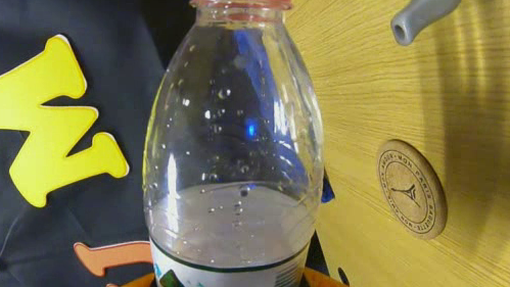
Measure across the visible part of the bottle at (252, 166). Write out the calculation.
Real size: about 5.3 cm
Opposite edges: (143, 166), (321, 166)
Size in pixels = 321 - 143 = 178 px
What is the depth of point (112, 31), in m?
0.542
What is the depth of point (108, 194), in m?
0.626
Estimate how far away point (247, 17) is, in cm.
8.8
